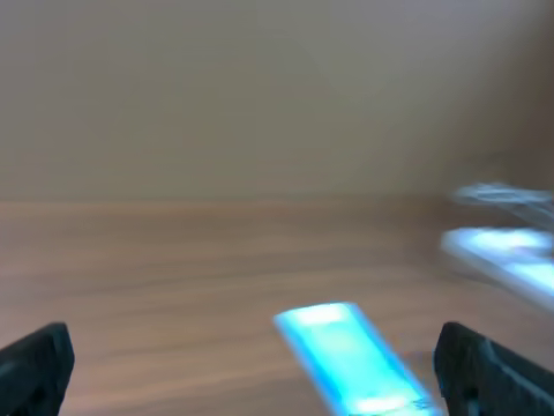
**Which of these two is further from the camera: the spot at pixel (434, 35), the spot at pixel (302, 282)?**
the spot at pixel (434, 35)

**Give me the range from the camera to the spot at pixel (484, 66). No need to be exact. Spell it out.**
seven hundred sixty-three millimetres

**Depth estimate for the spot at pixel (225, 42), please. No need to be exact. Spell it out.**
five hundred sixty-three millimetres

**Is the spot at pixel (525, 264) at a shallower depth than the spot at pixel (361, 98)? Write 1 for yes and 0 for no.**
1

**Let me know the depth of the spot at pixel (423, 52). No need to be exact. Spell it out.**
six hundred ninety-seven millimetres

